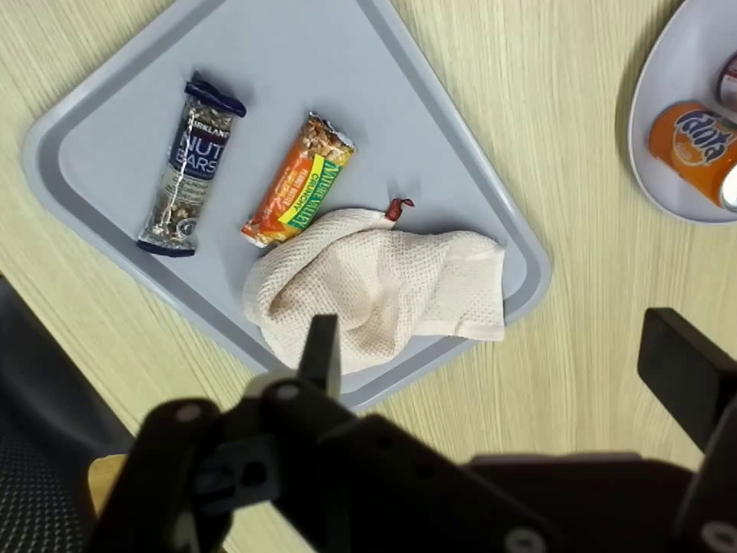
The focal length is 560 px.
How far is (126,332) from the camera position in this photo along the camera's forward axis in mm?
544

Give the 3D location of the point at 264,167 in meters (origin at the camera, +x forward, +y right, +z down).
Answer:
(0.464, -0.086, -0.090)

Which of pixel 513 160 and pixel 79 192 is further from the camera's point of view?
pixel 513 160

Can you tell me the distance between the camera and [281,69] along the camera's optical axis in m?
0.42

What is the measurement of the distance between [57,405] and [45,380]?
0.05 meters

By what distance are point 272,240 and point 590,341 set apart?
387mm

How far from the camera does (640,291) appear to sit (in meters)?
0.61

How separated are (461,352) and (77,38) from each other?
44.2 centimetres

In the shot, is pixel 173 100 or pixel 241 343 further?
pixel 241 343

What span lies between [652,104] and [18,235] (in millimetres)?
548

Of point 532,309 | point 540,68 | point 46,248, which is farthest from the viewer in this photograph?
point 532,309

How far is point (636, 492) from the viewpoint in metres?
0.09

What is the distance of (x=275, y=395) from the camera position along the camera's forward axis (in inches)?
4.39

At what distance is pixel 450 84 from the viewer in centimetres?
44.9

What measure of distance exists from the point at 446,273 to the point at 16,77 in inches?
14.95

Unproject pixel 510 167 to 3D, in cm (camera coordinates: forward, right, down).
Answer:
(49.8, 12.7, -9.8)

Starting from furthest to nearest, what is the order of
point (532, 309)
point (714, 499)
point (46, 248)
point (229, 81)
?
1. point (532, 309)
2. point (46, 248)
3. point (229, 81)
4. point (714, 499)

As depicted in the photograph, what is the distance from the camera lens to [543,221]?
21.10 inches

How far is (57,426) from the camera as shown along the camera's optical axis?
0.92 metres

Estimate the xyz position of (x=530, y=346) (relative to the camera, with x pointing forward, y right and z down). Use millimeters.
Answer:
(631, 183, 80)

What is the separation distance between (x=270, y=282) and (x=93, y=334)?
203mm

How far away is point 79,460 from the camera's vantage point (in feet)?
3.07
